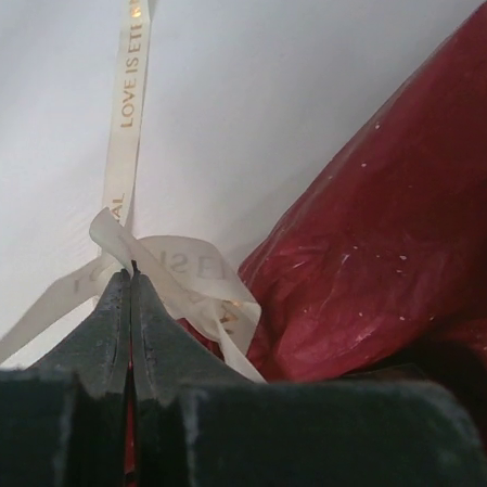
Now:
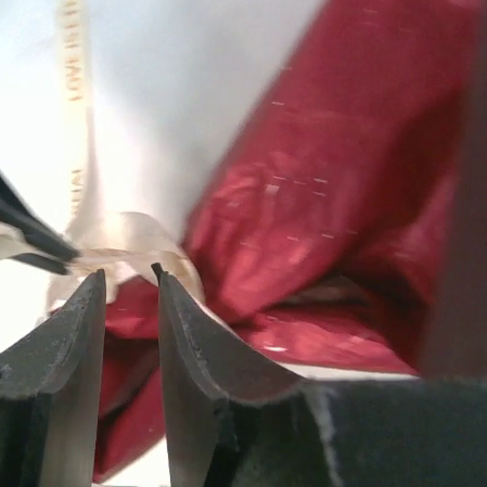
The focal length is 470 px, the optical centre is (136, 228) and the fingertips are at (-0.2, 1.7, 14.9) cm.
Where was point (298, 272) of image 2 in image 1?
[362, 351]
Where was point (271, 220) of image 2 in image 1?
[338, 290]
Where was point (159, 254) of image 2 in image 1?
[214, 298]
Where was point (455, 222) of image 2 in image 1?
out of view
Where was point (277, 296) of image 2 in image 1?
[334, 372]
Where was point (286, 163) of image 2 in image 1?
[365, 232]
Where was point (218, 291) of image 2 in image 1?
[272, 351]
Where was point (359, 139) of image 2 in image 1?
[455, 218]
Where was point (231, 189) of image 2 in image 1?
[297, 249]
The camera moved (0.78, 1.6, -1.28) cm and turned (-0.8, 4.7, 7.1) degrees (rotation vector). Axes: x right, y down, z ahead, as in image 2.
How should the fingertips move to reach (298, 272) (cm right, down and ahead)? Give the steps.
Same point in image 1: (362, 351)
Lens distortion: small
Without the rotation = (362, 351) rotated by (0.8, -4.7, -7.1) degrees = (328, 314)
Shift in y = 314 - 272 = 42 px
Pixels from centre = 314 - 228 = 86 px
Depth = (focal length · move down - pixels from centre · move ahead) / shift = (470 · 1.6 - 86 · (-1.28)) / 42 = (752 - (-110.08)) / 42 = 862.08 / 42 = 20.5 cm
Right of the camera = (x - centre x) · depth / focal length = (298 - 136) · 20.5 / 470 = 7.1 cm
Down from the camera = (y - centre y) · depth / focal length = (272 - 228) · 20.5 / 470 = 1.9 cm
From the fingertips = (right, down, depth) - fingertips = (7.1, 1.9, 20.5) - (-0.2, 1.7, 14.9) = (7.3, 0.2, 5.6) cm
Between the fingers? no
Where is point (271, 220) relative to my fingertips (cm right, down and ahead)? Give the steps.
Same point in image 1: (338, 290)
Lens distortion: small
Without the rotation = (338, 290) rotated by (0.8, -4.7, -7.1) degrees = (299, 259)
Shift in y = 259 - 220 = 39 px
Pixels from centre = 259 - 228 = 31 px
Depth = (focal length · move down - pixels from centre · move ahead) / shift = (470 · 1.6 - 31 · (-1.28)) / 39 = (752 - (-39.68)) / 39 = 791.68 / 39 = 20.3 cm
Right of the camera = (x - centre x) · depth / focal length = (271 - 136) · 20.3 / 470 = 5.8 cm
Down from the camera = (y - centre y) · depth / focal length = (220 - 228) · 20.3 / 470 = -0.3 cm
From the fingertips = (right, down, depth) - fingertips = (5.8, -0.3, 20.3) - (-0.2, 1.7, 14.9) = (6.0, -2.0, 5.4) cm
Between the fingers? no
